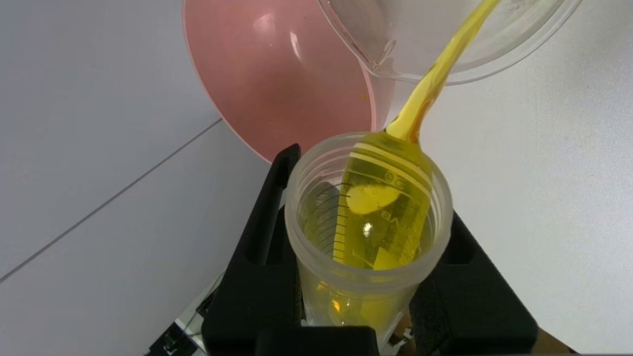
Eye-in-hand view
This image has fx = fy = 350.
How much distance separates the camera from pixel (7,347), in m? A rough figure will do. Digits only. 0.33
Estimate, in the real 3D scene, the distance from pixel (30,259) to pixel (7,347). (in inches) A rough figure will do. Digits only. 4
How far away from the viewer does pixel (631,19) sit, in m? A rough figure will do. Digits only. 0.15
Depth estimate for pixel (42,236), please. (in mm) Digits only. 302
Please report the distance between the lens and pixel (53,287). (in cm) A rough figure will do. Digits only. 34
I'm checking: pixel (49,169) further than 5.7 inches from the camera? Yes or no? yes
